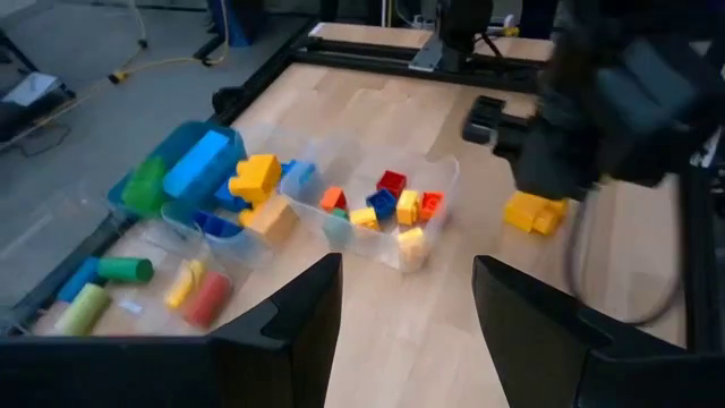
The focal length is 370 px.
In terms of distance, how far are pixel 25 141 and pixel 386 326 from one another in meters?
3.058

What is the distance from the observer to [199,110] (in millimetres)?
2301

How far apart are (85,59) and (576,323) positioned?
3977mm

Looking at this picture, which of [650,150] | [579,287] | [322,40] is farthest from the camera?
[322,40]

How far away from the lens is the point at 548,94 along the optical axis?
11.70 inches

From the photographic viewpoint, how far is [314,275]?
0.285 ft

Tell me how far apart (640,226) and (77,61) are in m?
3.947

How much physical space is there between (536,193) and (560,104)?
7.5 centimetres

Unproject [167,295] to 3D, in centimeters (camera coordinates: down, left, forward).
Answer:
(11.6, 26.4, 48.4)

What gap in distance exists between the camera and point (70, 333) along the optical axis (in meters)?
0.451

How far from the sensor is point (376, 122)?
2.099 feet

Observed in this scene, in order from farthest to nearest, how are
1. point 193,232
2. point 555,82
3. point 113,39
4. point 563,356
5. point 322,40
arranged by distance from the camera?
point 113,39 → point 322,40 → point 193,232 → point 555,82 → point 563,356

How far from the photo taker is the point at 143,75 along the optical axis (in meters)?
2.709

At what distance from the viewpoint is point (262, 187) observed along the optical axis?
0.496 metres

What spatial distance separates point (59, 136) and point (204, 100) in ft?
3.192

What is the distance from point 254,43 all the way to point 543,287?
10.200 feet

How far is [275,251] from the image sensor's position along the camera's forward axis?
0.503m

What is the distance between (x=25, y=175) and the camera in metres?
2.160

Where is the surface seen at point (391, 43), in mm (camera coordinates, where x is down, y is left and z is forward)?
(-357, -56, 795)

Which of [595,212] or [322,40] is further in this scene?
[322,40]

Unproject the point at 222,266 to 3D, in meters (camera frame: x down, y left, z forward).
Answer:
(0.078, 0.190, 0.484)

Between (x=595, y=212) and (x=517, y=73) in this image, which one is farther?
(x=517, y=73)
